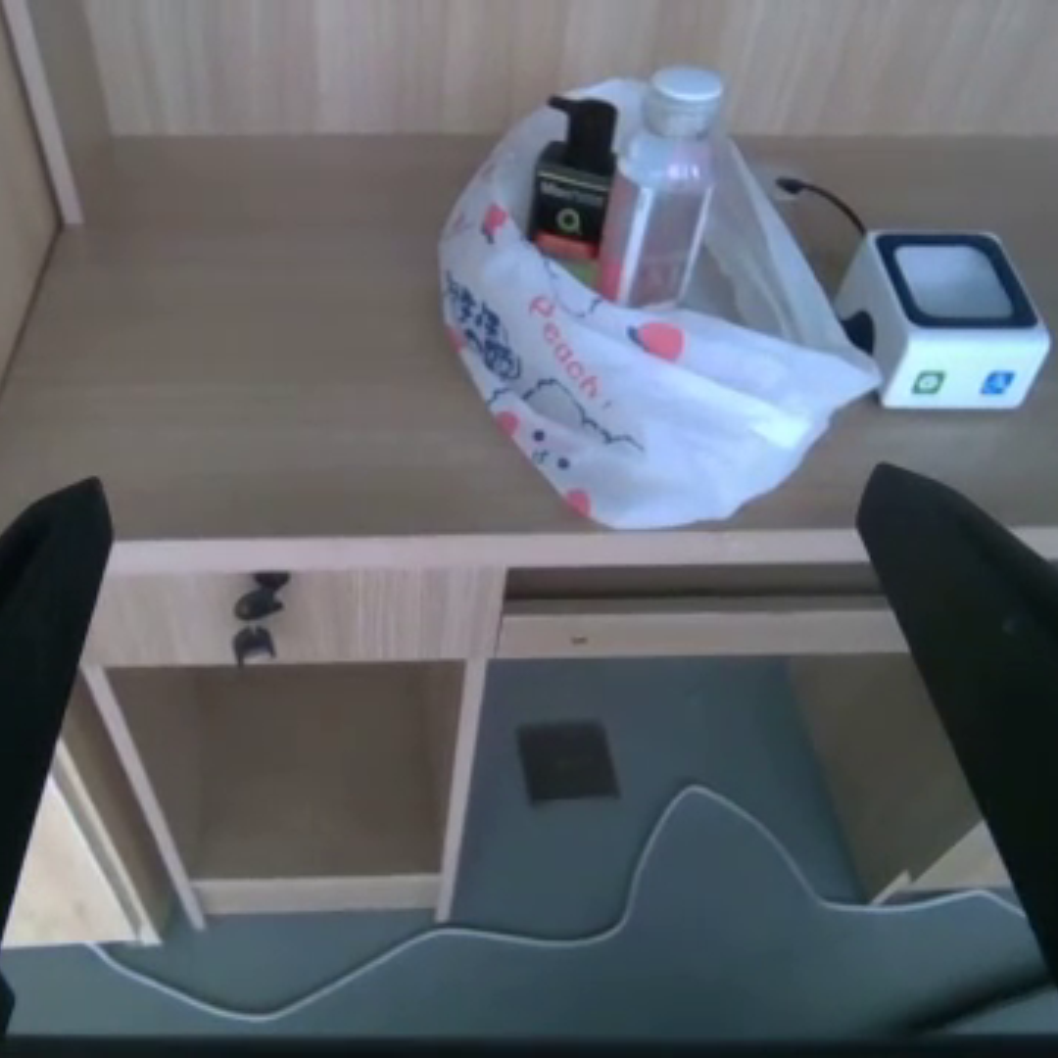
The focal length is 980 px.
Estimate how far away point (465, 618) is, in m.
0.60
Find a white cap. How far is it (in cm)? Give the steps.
Pixel: (689, 89)
Endpoints: (645, 102), (721, 102)
Apparent size = 721 - 645 = 76 px
True size ~ 3.7 cm
Distance = focal length * true size / apparent size = 980 * 3.7 / 76 = 47.7 cm
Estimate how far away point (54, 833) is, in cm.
76.6
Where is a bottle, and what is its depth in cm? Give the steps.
Pixel: (662, 177)
Endpoints: (616, 178), (709, 196)
Apparent size = sqrt((709 - 616)**2 + (196 - 178)**2) = 95 px
True size ~ 4.8 cm
Distance = focal length * true size / apparent size = 980 * 4.8 / 95 = 49.5 cm
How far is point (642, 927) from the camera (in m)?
1.04
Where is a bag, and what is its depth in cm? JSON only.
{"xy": [662, 407], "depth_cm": 49.0}
